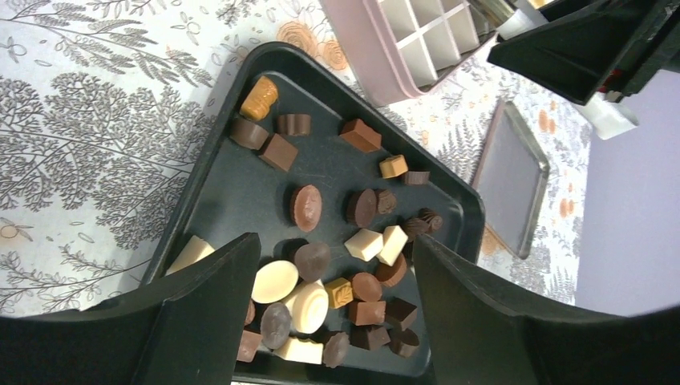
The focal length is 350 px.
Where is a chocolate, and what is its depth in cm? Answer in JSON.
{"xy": [305, 202], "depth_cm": 27.3}
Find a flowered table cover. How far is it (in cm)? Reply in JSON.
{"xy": [114, 88], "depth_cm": 20.9}
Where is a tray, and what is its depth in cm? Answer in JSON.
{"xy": [511, 176], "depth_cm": 52.2}
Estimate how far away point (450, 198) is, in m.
0.43
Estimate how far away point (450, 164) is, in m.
0.43
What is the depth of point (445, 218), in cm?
42.0
